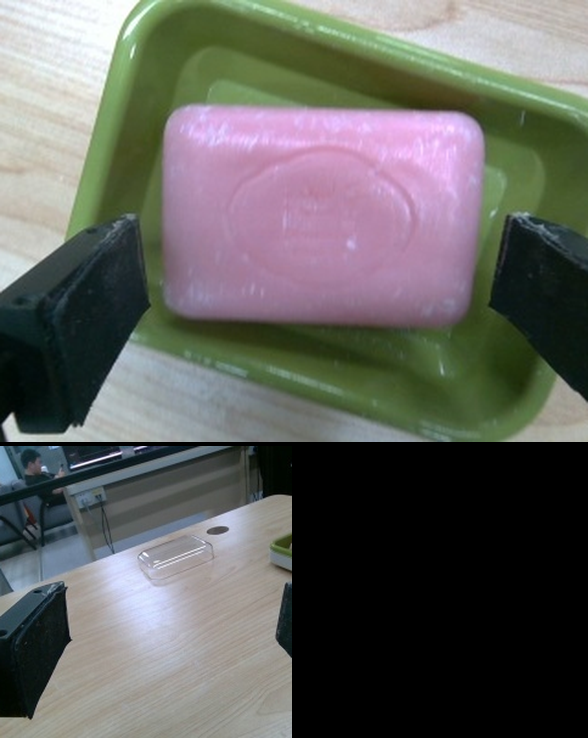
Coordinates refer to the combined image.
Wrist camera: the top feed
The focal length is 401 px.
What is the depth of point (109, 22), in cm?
12.4
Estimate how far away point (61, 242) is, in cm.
13.5
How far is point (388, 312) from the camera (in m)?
0.091
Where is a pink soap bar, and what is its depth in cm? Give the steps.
Pixel: (322, 216)
Edges: (162, 211), (478, 221)
Apparent size = sqrt((478 - 162)**2 + (221 - 211)**2) = 316 px
True size ~ 7.1 cm
Depth = focal length * true size / apparent size = 401 * 7.1 / 316 = 9.0 cm
